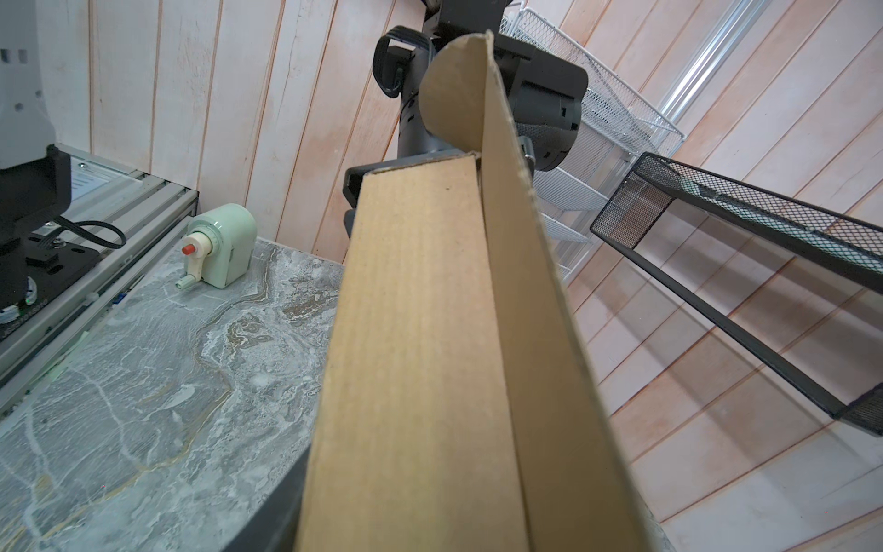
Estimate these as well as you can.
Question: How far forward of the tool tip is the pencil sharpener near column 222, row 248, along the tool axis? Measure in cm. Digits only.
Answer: 28.1

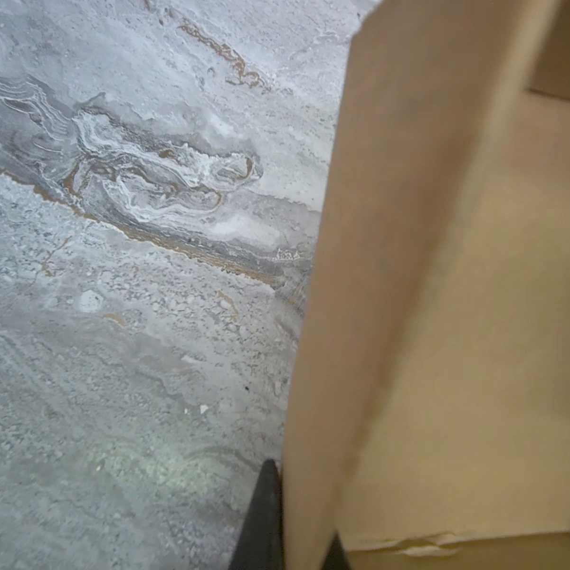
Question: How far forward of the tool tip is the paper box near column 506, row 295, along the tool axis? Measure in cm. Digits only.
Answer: 5.5

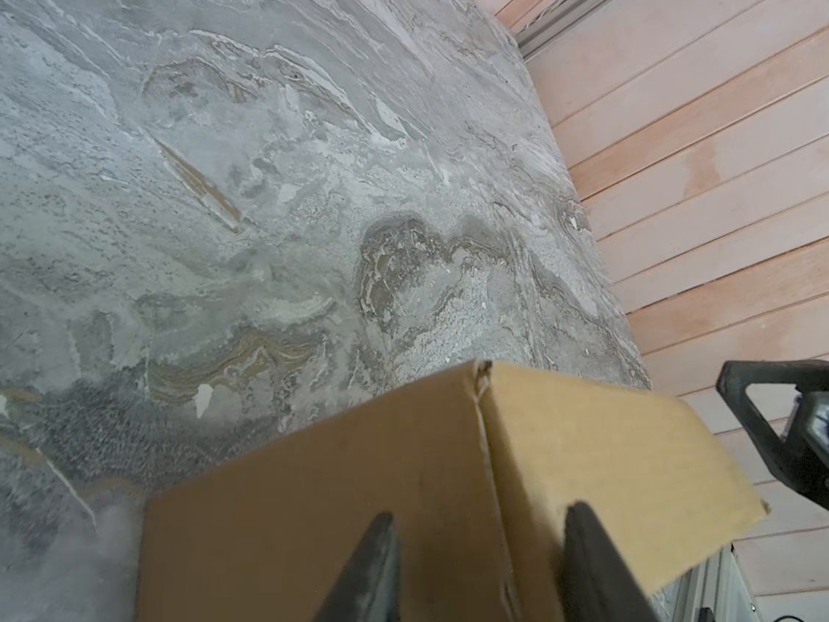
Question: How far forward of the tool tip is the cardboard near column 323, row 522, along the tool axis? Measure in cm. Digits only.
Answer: 1.6

